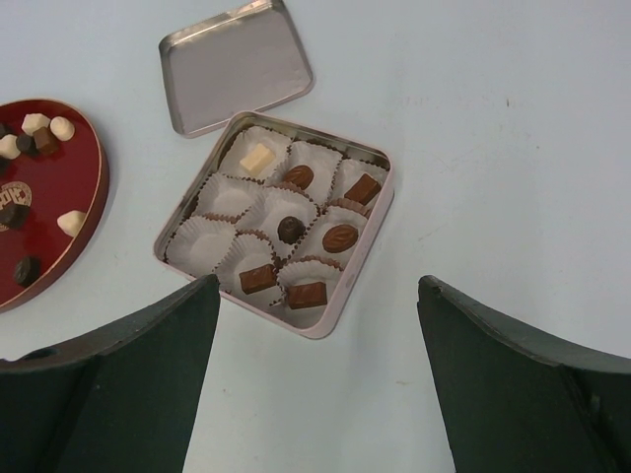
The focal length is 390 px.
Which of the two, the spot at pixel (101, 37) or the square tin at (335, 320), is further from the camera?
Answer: the spot at pixel (101, 37)
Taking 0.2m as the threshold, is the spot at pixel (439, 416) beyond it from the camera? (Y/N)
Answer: Y
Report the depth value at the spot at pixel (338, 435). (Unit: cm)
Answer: about 32.5cm
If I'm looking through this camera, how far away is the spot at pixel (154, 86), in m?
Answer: about 0.517m
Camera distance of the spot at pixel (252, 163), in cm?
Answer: about 41.4cm
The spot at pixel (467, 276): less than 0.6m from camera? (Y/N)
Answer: Y
